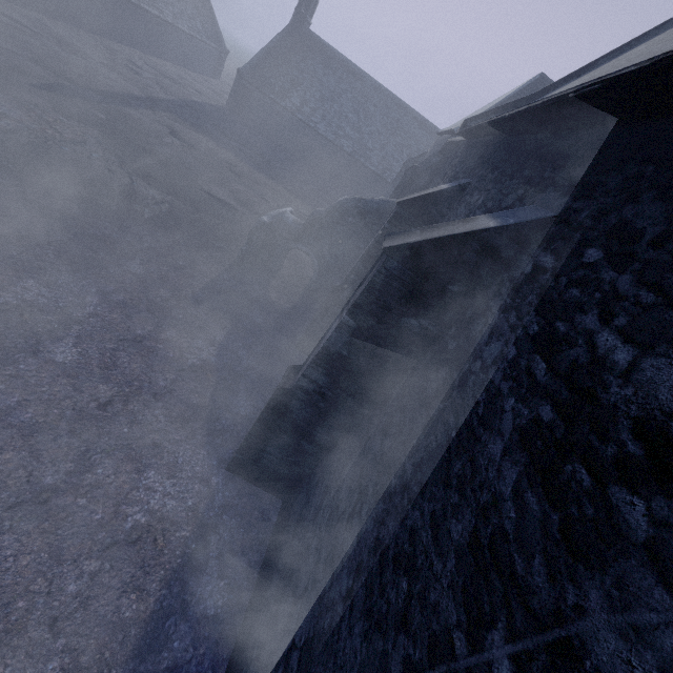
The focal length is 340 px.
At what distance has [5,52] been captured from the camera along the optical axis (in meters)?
13.9

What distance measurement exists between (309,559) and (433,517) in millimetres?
2110

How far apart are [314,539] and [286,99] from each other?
117ft

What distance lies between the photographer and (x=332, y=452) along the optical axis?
5152 mm

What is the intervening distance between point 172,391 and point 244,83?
109 ft

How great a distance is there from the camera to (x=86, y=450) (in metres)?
5.06

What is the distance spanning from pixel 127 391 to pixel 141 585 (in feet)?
10.1

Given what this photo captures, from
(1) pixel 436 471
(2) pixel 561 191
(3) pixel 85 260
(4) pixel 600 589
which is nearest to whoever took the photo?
(4) pixel 600 589

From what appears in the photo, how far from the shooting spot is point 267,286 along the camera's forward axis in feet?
37.6

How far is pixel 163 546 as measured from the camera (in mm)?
4719

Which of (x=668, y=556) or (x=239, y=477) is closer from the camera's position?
(x=668, y=556)

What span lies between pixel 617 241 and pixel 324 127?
34.1m

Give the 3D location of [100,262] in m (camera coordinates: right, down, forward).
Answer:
(-5.66, -1.78, 8.06)

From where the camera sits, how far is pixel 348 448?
15.3 feet

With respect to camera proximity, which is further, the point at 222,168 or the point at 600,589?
the point at 222,168

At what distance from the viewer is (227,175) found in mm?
17531

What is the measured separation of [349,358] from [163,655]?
414 centimetres

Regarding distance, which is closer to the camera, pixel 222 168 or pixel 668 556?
pixel 668 556

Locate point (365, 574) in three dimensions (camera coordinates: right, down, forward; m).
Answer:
(0.23, 1.93, 2.72)

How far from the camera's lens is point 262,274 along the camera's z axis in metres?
11.8

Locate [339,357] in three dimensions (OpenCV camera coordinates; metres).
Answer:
(0.03, 0.27, 4.41)

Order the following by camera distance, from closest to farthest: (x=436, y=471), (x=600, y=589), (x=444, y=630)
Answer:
1. (x=600, y=589)
2. (x=444, y=630)
3. (x=436, y=471)

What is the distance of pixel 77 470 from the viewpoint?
482cm
